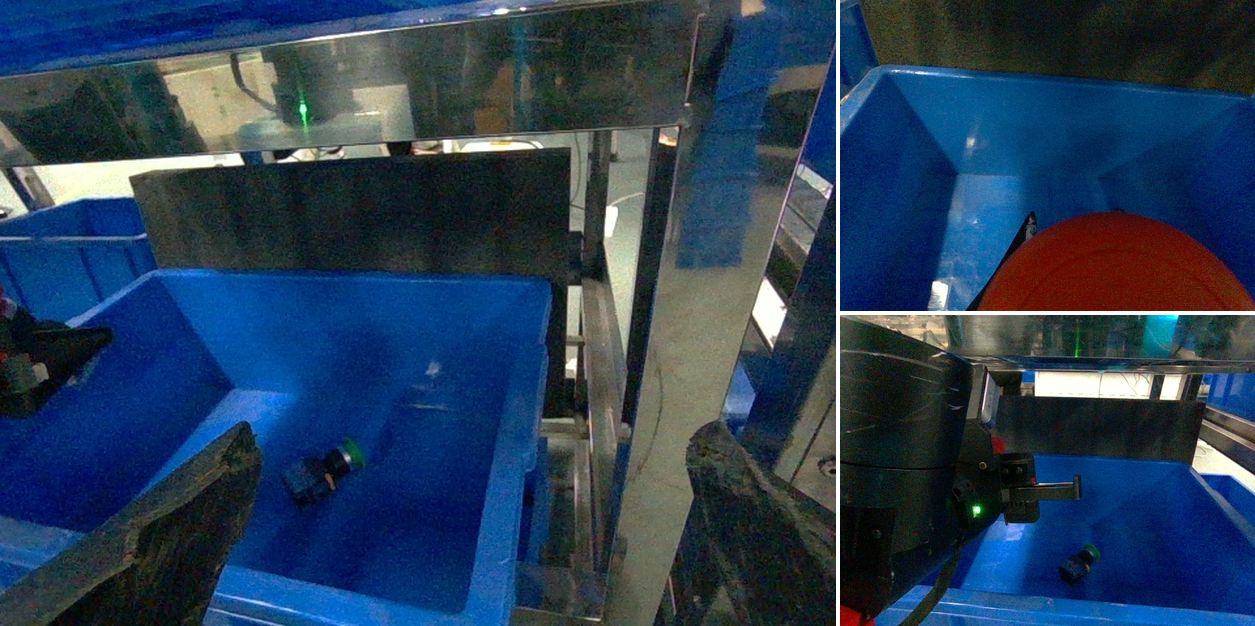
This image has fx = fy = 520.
Between the green button at <325, 470> and the spot at <251, 262>, how far is it, in cm?
24.8 cm

From the camera, how far is the green button at <325, 470>, in cm?
50.2 cm

Of the spot at <389, 244> and the spot at <757, 61>, which lies nearer to the camera?
the spot at <757, 61>

Give me the difference in range between the spot at <91, 258> and the spot at <167, 181>, the first being farther. Give it in cm.
30.8 cm

Let me know the depth of the spot at <792, 366>. Give it in cm.
27.6 cm

